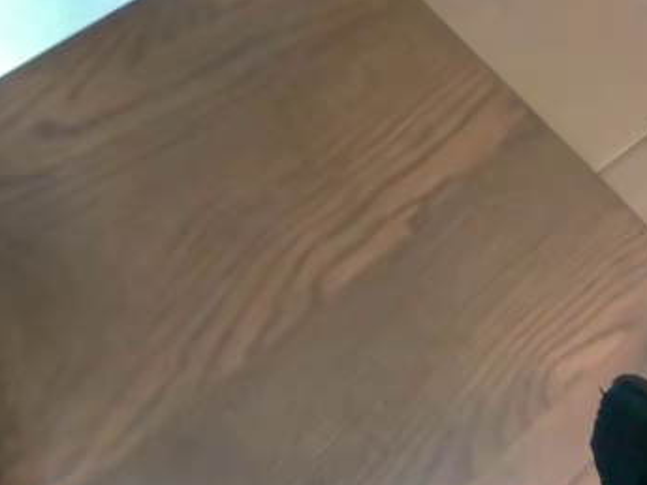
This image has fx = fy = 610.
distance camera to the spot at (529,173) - 23.1 inches.
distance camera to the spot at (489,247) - 22.1 inches.
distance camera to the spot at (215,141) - 22.0 inches.
